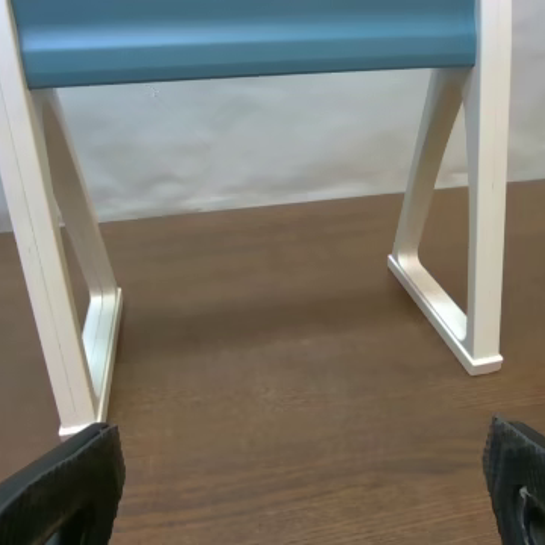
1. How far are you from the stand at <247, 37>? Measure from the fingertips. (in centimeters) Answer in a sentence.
Right now, the stand at <247, 37> is 24.9 cm from the gripper tips.
